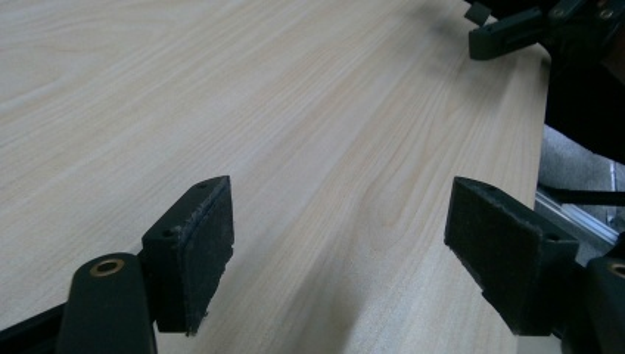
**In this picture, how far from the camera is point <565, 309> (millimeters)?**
67 millimeters.

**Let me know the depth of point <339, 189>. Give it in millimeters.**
153 millimeters.

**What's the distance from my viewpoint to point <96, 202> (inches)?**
4.7 inches.

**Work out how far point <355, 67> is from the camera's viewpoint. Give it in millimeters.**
218 millimeters.

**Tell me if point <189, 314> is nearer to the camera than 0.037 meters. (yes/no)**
No.

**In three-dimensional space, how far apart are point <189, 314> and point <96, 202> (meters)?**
0.076 meters.

